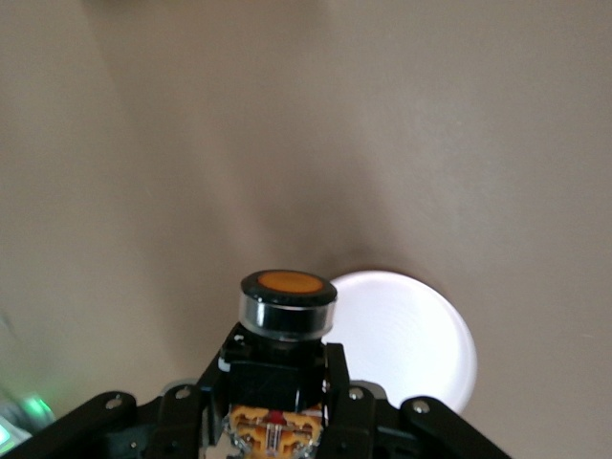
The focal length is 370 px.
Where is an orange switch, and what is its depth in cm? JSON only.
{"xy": [285, 330], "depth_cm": 12.4}
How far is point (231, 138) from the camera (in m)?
0.397
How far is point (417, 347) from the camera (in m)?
0.379
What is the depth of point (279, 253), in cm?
40.3
